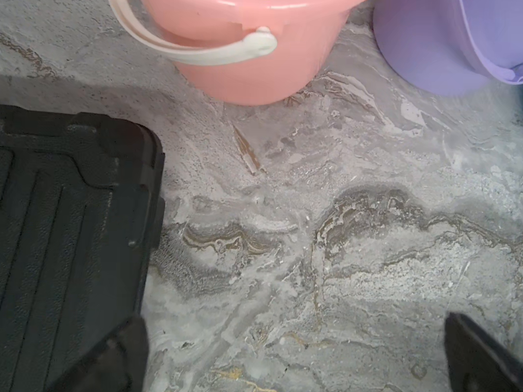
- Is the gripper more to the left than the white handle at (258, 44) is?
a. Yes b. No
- b.
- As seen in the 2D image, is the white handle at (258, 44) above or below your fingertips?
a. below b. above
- b.
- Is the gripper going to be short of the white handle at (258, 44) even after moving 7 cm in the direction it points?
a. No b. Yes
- b.
